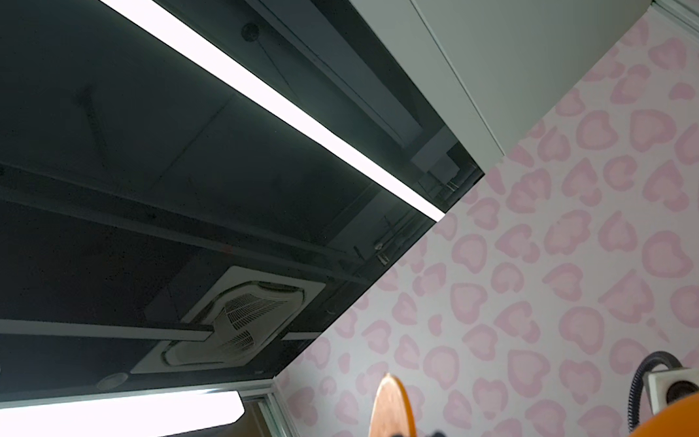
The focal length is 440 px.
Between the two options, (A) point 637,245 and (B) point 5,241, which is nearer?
(A) point 637,245

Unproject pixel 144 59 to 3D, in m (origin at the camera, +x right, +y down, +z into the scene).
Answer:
(-0.992, -0.743, 2.352)

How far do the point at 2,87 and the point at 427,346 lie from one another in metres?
2.286

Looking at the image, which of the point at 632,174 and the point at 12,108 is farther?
the point at 12,108

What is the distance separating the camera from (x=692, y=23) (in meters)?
0.643

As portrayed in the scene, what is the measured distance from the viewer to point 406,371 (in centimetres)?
82.1

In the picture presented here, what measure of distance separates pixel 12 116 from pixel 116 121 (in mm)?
407

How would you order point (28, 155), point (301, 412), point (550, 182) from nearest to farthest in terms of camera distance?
1. point (550, 182)
2. point (301, 412)
3. point (28, 155)

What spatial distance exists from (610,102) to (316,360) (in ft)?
2.388

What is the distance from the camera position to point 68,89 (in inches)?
90.70

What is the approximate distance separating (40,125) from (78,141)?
0.177 m

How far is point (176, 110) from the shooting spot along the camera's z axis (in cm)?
263.7

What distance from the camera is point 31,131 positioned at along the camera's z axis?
2.373 m

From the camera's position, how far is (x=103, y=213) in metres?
2.273

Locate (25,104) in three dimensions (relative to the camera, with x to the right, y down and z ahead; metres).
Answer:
(-1.469, -0.499, 2.274)

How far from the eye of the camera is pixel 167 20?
1.474 meters

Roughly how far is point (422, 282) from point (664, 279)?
410 millimetres

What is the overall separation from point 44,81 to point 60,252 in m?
0.893

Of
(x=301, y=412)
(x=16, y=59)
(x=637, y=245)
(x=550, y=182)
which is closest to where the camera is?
(x=637, y=245)

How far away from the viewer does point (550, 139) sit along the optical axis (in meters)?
0.763

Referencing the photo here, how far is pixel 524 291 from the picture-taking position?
29.03 inches

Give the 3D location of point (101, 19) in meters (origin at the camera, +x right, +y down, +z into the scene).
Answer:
(-1.086, -0.840, 2.145)

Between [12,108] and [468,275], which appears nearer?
[468,275]
